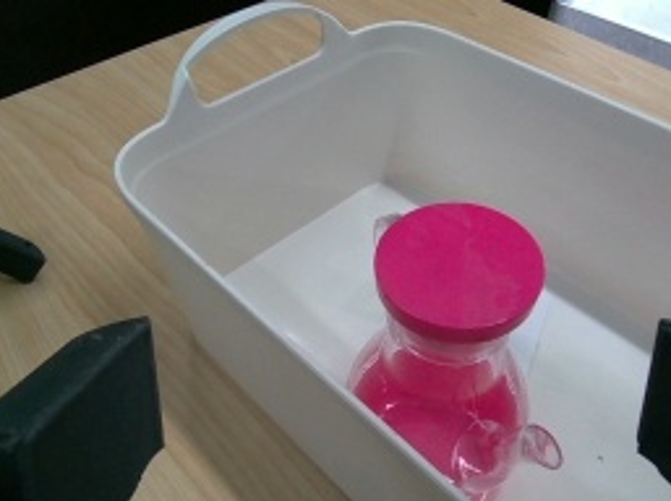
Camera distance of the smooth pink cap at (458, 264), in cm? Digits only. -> 14.4
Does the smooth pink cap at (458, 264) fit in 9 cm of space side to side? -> yes
